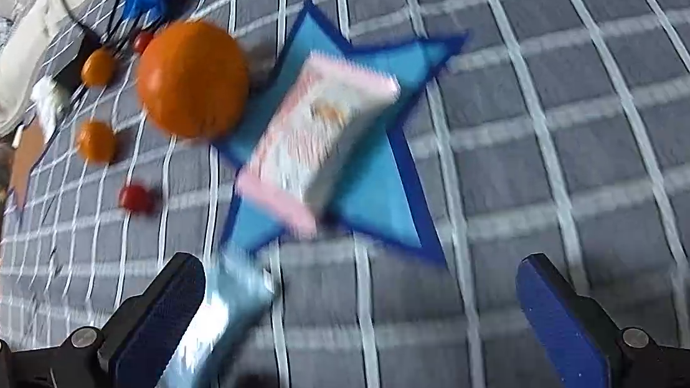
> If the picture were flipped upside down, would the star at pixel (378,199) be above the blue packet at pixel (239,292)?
no
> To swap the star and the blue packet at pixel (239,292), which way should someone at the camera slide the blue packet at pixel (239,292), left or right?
right
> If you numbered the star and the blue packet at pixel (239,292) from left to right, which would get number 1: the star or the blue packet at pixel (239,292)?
the blue packet
